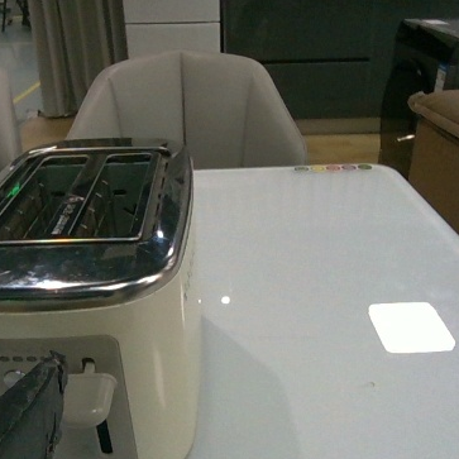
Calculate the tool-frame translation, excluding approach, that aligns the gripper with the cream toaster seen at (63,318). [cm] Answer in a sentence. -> To line the gripper up with the cream toaster seen at (63,318) in its own frame, it should move 8.3 centimeters to the left and 8.9 centimeters down.
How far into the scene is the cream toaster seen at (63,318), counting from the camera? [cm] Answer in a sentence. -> The camera sees the cream toaster seen at (63,318) at a depth of 25.5 centimeters.
